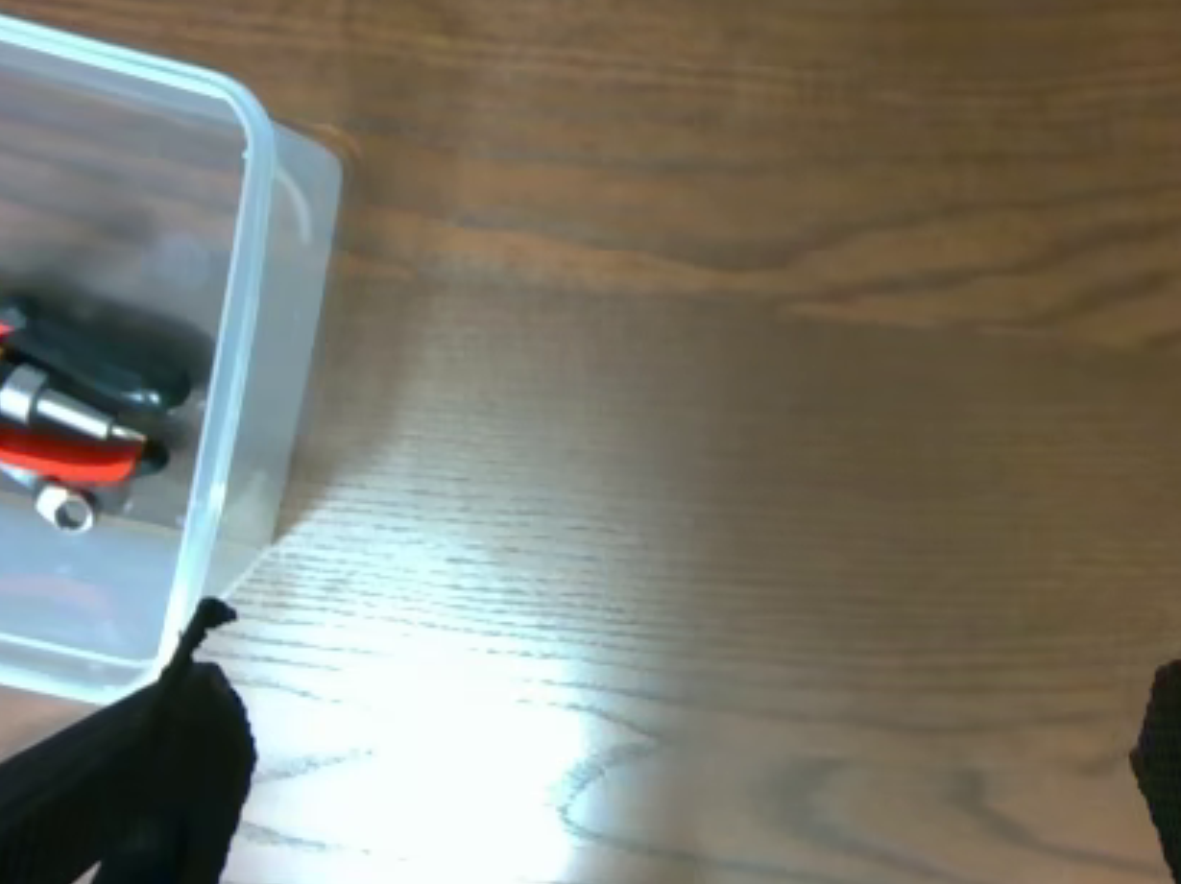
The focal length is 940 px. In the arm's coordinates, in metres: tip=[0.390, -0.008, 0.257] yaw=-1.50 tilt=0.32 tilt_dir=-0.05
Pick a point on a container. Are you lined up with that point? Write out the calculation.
Container: pixel (44, 165)
Where the gripper would land: (661, 410)
Gap right in the picture ≈ -0.230 m
Gap up in the picture ≈ 0.092 m
Picture right, in the arm's axes = (cos(yaw), sin(yaw)) = (cos(-1.50), sin(-1.50)) = (0.071, -0.997)
Picture up, in the arm's axes = (-sin(yaw), cos(yaw)) = (0.997, 0.071)
Move = gap right × picture right + gap up × picture up = -0.230 × (0.071, -0.997) + 0.092 × (0.997, 0.071) = (0.075, 0.236) m
New position = tip + move = (0.390, -0.008) + (0.075, 0.236) = (0.465, 0.228) m
Length of the move = √(0.075² + 0.236²) = 0.248 m
Lined up (within 0.02 m)? 0.248 ≥ 0.02, so no
